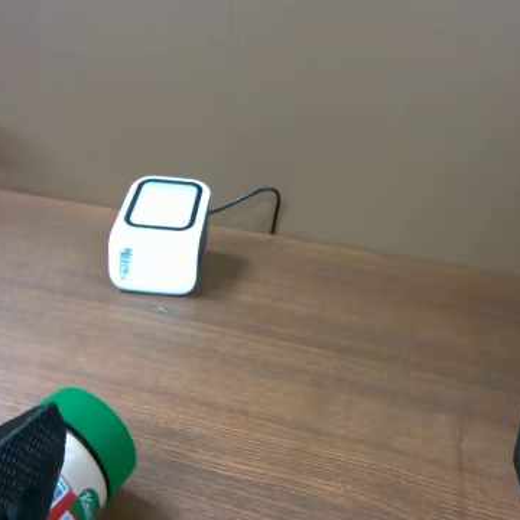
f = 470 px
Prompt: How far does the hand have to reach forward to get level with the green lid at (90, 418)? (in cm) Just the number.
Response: 11.7

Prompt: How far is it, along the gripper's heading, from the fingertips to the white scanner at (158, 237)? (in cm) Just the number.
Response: 35.9

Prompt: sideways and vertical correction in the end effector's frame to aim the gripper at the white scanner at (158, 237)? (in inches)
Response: left 5.3, down 4.0

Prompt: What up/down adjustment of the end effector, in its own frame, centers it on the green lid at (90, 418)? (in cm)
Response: down 10.8

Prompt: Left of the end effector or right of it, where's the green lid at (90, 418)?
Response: left

